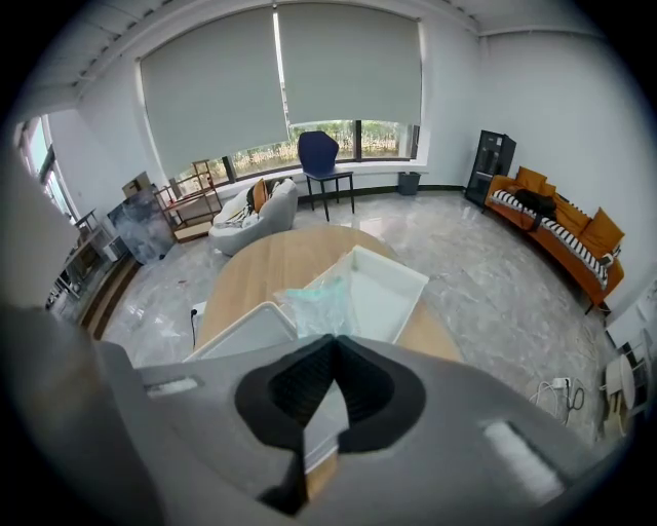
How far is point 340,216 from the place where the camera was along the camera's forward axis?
1626mm

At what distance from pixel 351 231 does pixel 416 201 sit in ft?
5.843

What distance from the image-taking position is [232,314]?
1.026 ft

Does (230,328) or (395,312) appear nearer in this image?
(230,328)

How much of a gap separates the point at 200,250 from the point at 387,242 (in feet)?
6.130

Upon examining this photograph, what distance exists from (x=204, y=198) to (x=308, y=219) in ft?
4.436

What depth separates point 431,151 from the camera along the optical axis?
1.720 meters

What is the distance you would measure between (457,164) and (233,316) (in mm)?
3204

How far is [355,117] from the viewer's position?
58.60 inches

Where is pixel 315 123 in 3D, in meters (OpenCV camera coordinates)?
(-0.191, -1.694, 1.574)

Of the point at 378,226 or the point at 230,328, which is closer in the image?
the point at 230,328

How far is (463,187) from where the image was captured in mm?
2128

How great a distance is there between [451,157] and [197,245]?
369.8cm

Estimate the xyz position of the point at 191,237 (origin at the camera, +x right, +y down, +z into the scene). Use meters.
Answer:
(-1.730, -0.260, 1.529)

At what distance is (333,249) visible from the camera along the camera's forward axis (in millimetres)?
457

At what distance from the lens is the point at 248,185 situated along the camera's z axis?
1647 millimetres

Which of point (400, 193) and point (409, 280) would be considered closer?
point (409, 280)

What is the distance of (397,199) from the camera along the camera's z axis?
187.4cm

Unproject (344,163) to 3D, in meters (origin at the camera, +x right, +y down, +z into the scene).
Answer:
(0.186, -1.304, 1.926)

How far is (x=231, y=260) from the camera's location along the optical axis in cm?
45.9

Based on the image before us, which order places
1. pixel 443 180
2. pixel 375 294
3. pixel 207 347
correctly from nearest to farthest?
pixel 207 347, pixel 375 294, pixel 443 180

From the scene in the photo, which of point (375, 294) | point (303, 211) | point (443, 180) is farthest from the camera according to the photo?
point (443, 180)

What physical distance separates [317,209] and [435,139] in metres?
1.969
